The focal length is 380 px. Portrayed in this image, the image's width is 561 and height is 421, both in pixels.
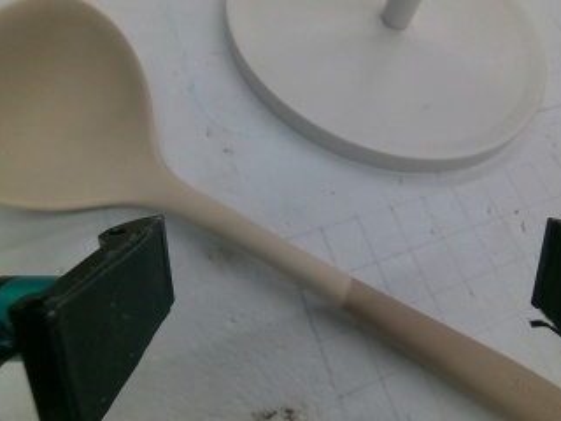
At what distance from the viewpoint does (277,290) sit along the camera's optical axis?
17.4 centimetres

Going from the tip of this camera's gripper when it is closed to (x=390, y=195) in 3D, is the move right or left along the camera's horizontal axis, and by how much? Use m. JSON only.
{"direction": "right", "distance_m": 0.039}

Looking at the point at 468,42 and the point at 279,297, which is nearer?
the point at 279,297

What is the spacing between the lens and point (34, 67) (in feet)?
0.54

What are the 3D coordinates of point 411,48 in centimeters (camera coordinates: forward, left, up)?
(23.1, -8.2, 10.2)

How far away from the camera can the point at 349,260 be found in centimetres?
18.3

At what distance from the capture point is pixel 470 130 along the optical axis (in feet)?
0.69

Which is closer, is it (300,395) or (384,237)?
(300,395)

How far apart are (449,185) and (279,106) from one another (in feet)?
0.34

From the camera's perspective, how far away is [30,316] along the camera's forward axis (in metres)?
0.06

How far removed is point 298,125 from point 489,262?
0.12m

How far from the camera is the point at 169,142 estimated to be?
0.20 meters

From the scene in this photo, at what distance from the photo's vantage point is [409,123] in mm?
207

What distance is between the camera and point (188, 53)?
0.23 m

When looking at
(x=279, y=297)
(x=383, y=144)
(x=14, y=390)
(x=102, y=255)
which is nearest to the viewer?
(x=102, y=255)

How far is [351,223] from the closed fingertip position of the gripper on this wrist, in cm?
8.0

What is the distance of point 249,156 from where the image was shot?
201mm

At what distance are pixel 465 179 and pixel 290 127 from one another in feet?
0.34

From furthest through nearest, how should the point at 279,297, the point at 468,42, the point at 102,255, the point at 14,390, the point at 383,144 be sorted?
the point at 468,42 > the point at 383,144 > the point at 279,297 > the point at 14,390 > the point at 102,255

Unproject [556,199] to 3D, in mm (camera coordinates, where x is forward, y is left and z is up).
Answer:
(209, -162, 7)

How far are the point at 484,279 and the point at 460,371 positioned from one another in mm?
53

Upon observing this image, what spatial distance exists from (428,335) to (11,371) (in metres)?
0.16

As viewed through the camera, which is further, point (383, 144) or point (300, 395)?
point (383, 144)

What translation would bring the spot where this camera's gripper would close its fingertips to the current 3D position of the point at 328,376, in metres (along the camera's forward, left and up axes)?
(0.048, -0.001, -0.063)

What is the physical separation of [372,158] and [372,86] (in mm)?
45

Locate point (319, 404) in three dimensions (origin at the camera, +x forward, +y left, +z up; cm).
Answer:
(15.6, -1.7, -8.0)

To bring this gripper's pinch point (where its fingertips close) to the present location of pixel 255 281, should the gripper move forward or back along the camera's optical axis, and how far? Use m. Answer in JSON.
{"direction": "forward", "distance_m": 0.062}
